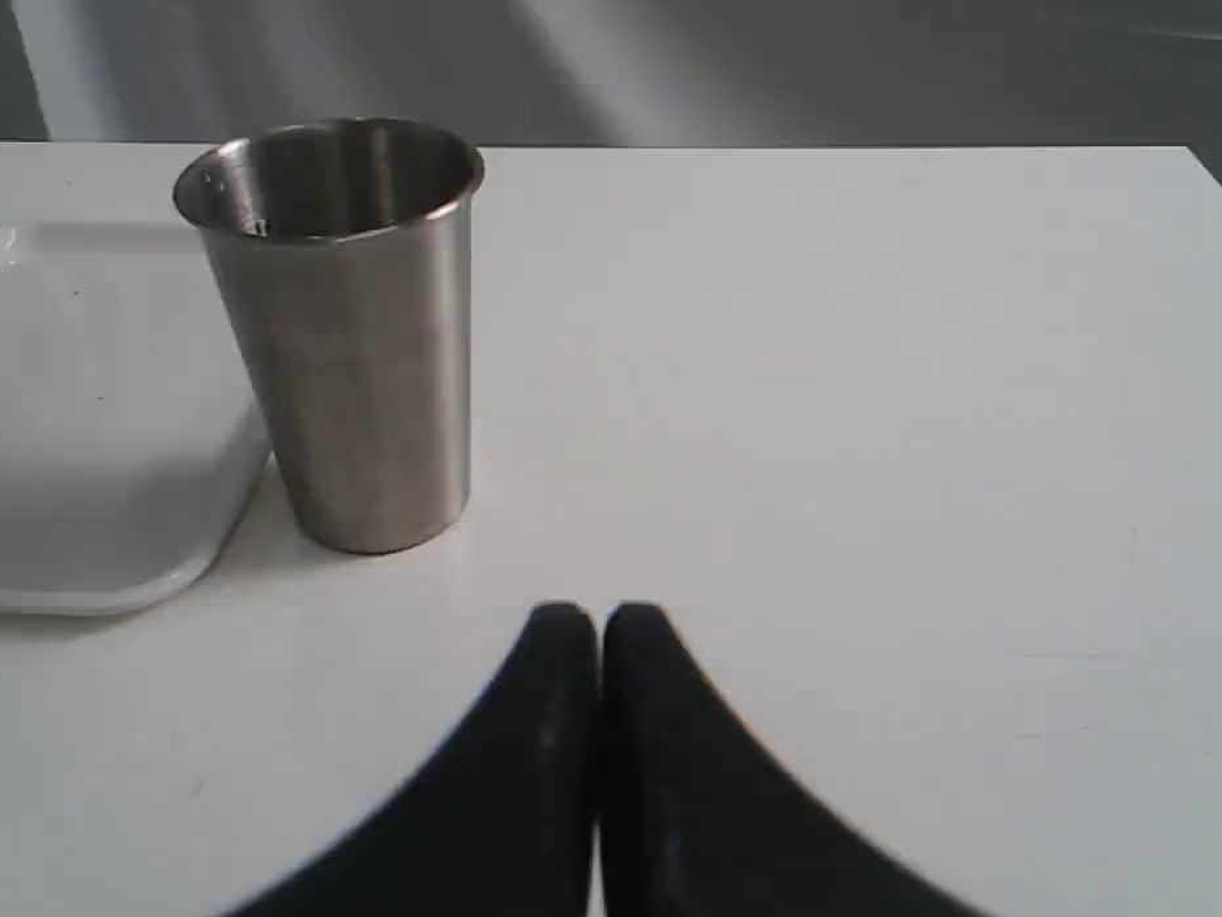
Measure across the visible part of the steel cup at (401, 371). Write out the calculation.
Real span ~ 13.9 cm
Opposite edges: (305, 124), (458, 517)
Apparent span = sqrt((458 - 305)**2 + (517 - 124)**2) = 422 px
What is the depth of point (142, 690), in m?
0.339
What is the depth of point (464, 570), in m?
0.383
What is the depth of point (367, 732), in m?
0.326
